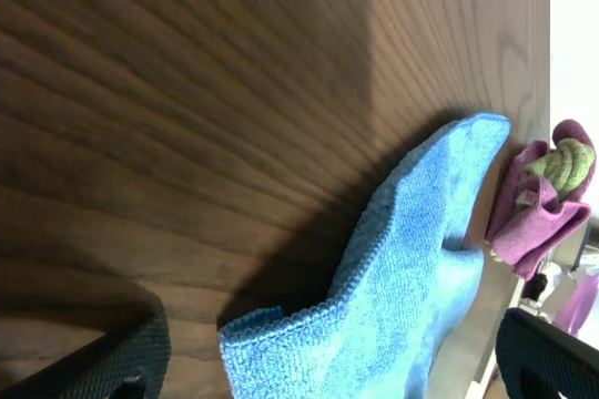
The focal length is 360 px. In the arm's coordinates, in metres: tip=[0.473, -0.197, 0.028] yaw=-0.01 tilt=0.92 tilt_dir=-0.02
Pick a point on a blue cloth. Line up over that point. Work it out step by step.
Blue cloth: at (298, 365)
Spot straight below the gripper: (232, 273)
Error right in the picture ≈ 0.008 m
Error up in the picture ≈ -0.036 m
Picture right, in the arm's axes = (cos(yaw), sin(yaw)) = (cos(-0.01), sin(-0.01)) = (1.000, -0.010)
Picture up, in the arm's axes = (-sin(yaw), cos(yaw)) = (0.010, 1.000)
Move = error right × picture right + error up × picture up = 0.008 × (1.000, -0.010) + (-0.036) × (0.010, 1.000) = (0.008, -0.036) m
Target = tip + move = (0.473, -0.197) + (0.008, -0.036) = (0.481, -0.233) m
Distance to move = √(0.008² + (-0.036)²) = 0.037 m
Lined up already (within 0.02 m)? 0.037 ≥ 0.02, so no
